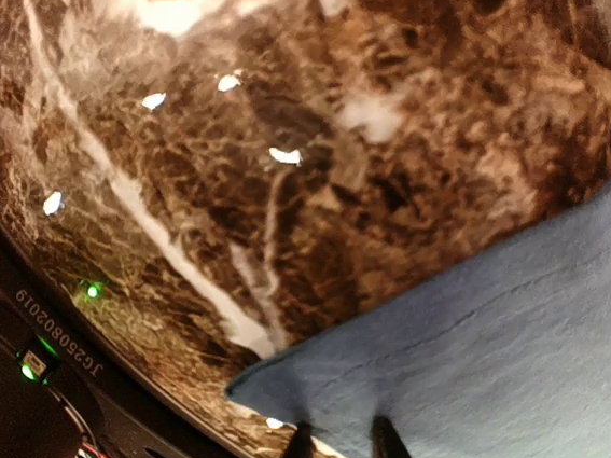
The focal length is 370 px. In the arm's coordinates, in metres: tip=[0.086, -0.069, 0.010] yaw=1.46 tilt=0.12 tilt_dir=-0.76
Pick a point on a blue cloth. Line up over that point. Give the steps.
Blue cloth: pixel (528, 373)
Where the gripper would land: (344, 434)
Gap right in the picture ≈ 0.044 m
Gap up in the picture ≈ 0.026 m
Picture right, in the arm's axes = (cos(yaw), sin(yaw)) = (cos(1.46), sin(1.46)) = (0.111, 0.994)
Picture up, in the arm's axes = (-sin(yaw), cos(yaw)) = (-0.994, 0.111)
Move = gap right × picture right + gap up × picture up = 0.044 × (0.111, 0.994) + 0.026 × (-0.994, 0.111) = (-0.021, 0.047) m
New position = tip + move = (0.086, -0.069) + (-0.021, 0.047) = (0.065, -0.022) m
Length of the move = √((-0.021)² + 0.047²) = 0.051 m
Lined up before moving (within 0.02 m)? 0.051 ≥ 0.02, so no
